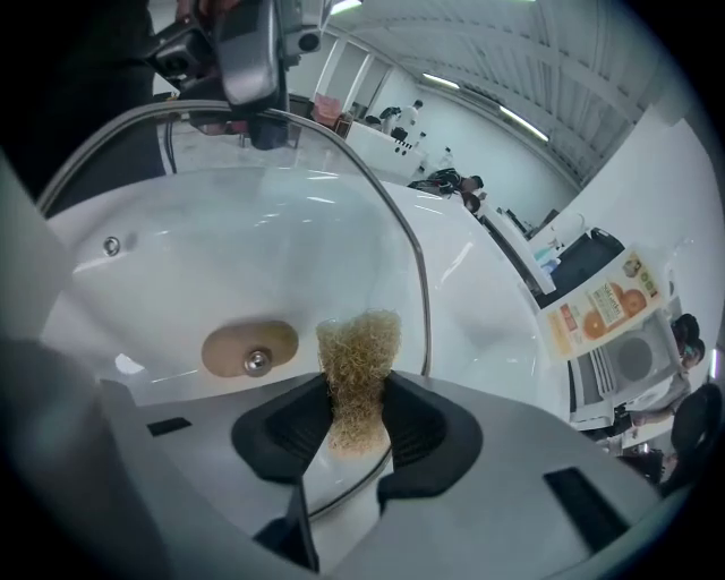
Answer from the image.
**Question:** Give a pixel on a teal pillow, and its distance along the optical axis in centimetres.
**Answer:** This photo doesn't show any teal pillow.

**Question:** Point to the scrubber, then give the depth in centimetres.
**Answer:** column 358, row 364, 8.7cm

